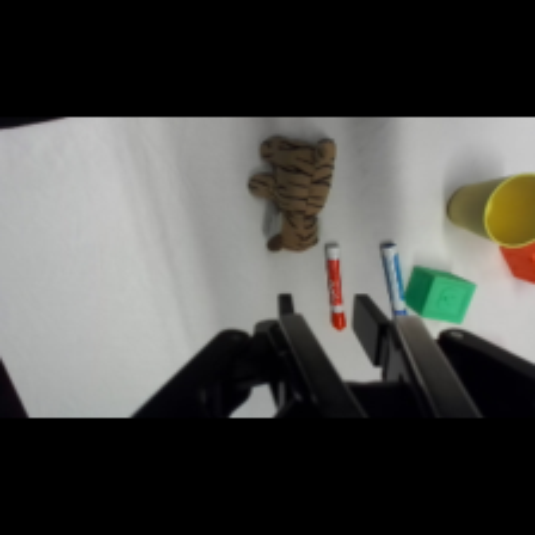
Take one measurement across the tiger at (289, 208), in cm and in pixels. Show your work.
Actual span ≈ 12.7 cm
Endpoints: (288, 250), (293, 142)
Span in pixels = √((293 - 288)² + (250 - 142)²) = 108 px
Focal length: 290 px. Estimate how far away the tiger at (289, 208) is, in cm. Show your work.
Depth = focal length · actual span / span in pixels = 290 · 12.7 / 108 = 34.1 cm
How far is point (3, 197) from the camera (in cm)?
36.6
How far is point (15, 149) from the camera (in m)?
0.353
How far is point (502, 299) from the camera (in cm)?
42.1
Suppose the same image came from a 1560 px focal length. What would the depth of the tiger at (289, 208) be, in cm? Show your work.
Depth = focal length · actual span / span in pixels = 1560 · 12.7 / 108 = 183.4 cm
